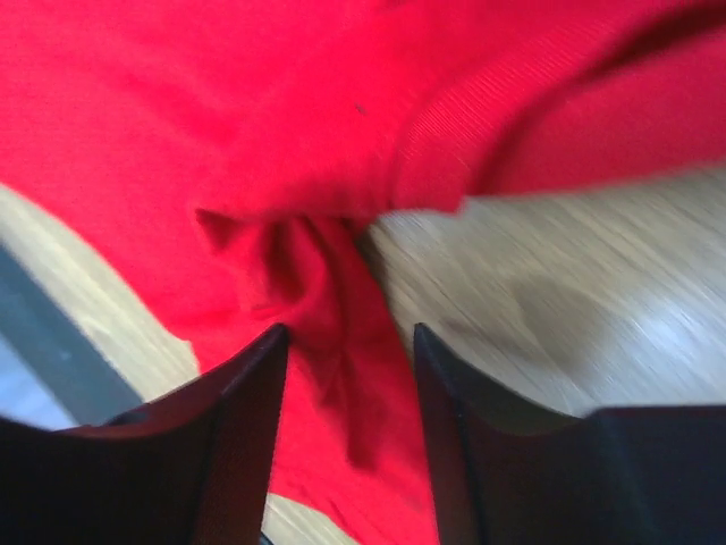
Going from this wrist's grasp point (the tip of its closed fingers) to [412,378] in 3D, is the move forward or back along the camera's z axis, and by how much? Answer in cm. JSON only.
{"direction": "forward", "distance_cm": 2.0}

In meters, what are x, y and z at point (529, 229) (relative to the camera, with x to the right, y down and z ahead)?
(0.047, -0.013, 0.128)

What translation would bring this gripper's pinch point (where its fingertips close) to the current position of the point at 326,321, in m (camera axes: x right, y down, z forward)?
(-0.008, -0.003, 0.006)

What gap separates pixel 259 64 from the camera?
0.492ft

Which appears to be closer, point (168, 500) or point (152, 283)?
point (168, 500)

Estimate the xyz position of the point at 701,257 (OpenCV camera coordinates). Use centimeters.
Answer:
(8.3, -0.4, 10.9)

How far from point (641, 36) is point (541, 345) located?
0.087 metres

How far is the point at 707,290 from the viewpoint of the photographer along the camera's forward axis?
11.1cm

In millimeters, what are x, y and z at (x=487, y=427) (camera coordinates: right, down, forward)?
(18, 23, 66)

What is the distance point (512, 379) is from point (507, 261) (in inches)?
1.69

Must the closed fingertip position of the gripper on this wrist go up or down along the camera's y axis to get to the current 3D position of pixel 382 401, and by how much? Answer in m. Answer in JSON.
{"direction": "down", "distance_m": 0.029}

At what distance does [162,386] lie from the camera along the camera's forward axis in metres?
0.285

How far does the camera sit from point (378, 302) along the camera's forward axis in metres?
0.160

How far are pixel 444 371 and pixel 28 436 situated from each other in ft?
0.253

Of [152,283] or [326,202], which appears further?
[152,283]

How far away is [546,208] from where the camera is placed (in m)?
0.124

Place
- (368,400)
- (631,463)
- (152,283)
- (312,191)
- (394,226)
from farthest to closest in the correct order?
(152,283) → (368,400) → (394,226) → (312,191) → (631,463)

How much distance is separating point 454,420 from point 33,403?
0.523 m

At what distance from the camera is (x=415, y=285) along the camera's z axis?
0.156 m

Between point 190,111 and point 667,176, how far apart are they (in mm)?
164

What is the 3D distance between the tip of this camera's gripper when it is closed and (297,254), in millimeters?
31

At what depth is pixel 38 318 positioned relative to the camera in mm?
354

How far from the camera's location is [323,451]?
206 mm

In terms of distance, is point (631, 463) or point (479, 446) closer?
point (631, 463)

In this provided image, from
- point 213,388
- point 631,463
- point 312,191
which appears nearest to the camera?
point 631,463

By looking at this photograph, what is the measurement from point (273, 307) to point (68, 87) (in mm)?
159

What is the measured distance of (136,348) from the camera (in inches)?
11.17
